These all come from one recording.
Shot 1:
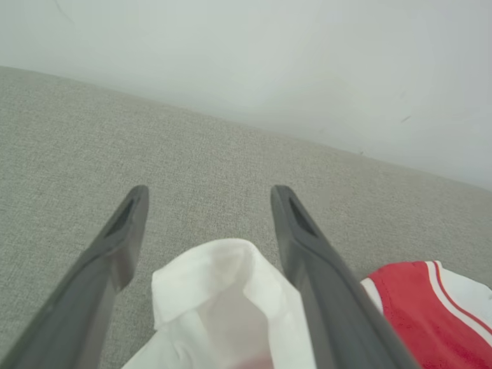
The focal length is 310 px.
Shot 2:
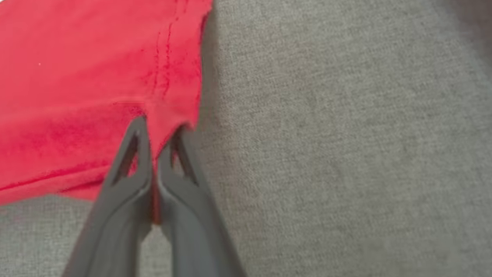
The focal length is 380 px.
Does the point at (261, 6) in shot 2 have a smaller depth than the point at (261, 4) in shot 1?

Yes.

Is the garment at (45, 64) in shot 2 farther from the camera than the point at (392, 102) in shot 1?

No.

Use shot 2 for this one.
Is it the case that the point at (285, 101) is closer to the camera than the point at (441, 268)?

No.

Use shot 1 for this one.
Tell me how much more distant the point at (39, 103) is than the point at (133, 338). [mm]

About 112 millimetres.

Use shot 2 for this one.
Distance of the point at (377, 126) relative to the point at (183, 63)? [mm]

About 78 millimetres.

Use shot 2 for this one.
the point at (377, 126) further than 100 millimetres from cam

Yes.

